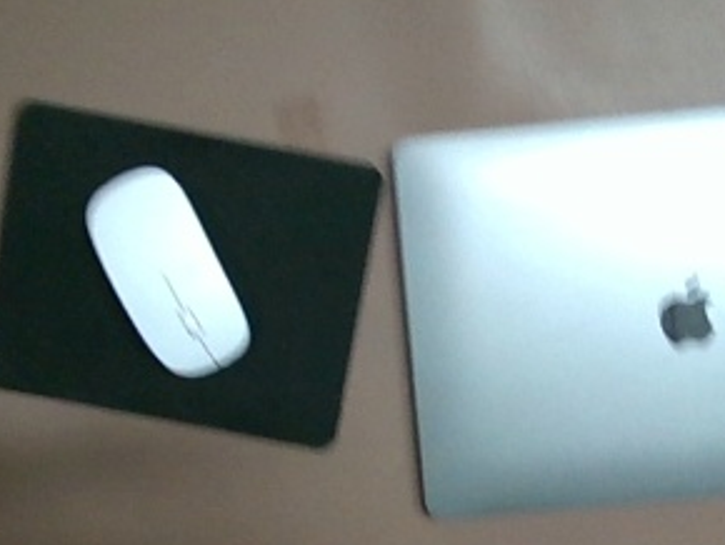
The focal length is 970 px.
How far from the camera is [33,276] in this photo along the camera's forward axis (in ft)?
1.815

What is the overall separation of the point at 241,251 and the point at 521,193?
0.514ft

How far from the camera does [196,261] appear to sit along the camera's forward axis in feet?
1.730

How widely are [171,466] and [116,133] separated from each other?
188 mm

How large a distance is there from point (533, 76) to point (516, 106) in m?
0.018

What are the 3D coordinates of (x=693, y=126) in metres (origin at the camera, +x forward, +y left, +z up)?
(0.530, -0.178, 0.077)

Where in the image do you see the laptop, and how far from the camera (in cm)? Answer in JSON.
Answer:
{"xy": [683, 298], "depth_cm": 53.0}

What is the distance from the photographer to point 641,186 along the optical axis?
0.531m

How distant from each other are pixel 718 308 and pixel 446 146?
6.85 inches

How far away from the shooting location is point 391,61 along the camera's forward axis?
0.543 m

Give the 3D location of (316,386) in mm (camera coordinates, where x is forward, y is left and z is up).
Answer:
(546, 26, -65)

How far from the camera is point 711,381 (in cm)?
53.0

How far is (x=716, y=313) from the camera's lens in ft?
1.737

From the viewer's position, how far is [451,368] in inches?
21.15

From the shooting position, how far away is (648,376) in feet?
1.744
